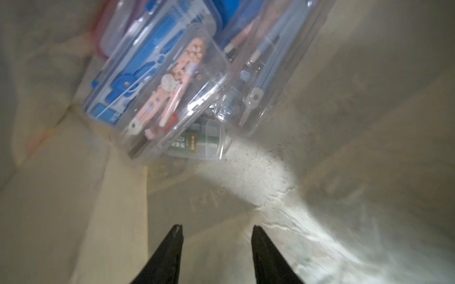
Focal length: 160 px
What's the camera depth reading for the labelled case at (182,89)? 14.6 cm.
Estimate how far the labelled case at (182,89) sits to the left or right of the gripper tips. Left 3.6 cm.
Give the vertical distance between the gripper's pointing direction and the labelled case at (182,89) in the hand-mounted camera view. Up 6.3 cm.
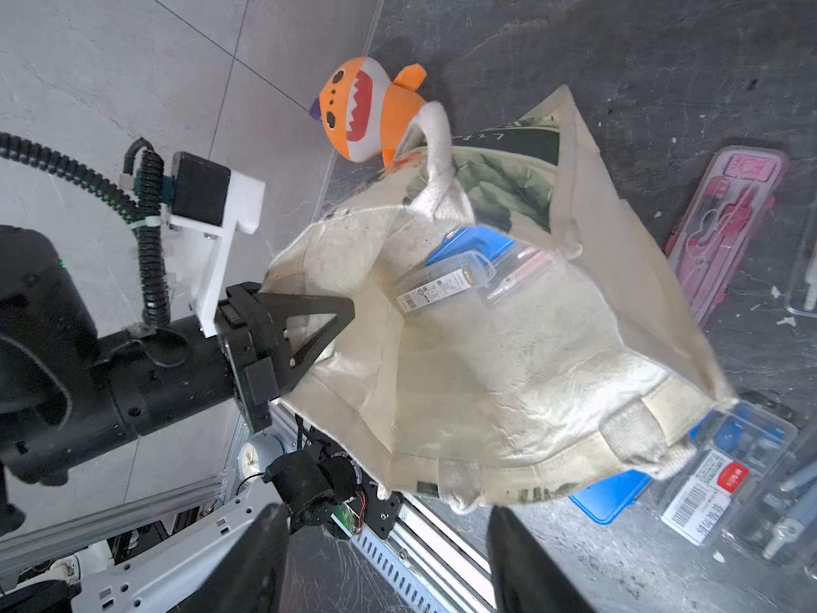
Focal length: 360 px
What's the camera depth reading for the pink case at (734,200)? 32.8 cm.
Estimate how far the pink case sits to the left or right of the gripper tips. Right 30.8 cm.
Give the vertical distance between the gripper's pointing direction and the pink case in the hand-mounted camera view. Up 3.2 cm.
